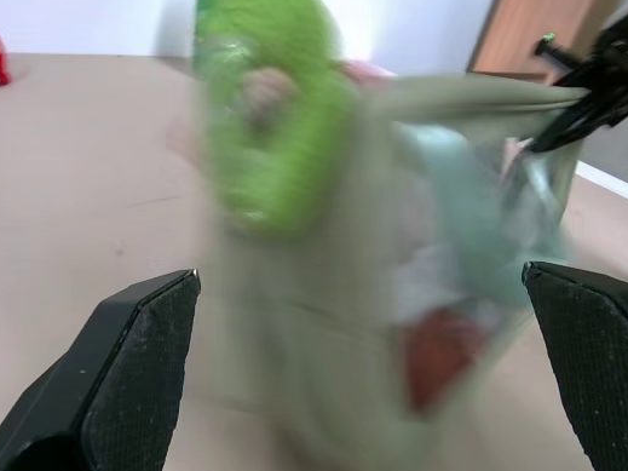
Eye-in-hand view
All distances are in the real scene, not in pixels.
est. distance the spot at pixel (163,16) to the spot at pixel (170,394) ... 67 cm.
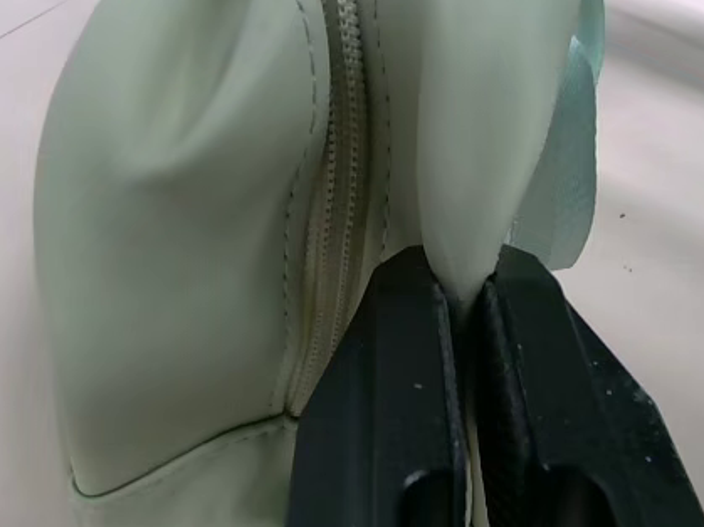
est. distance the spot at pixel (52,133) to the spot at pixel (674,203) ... 26 cm.
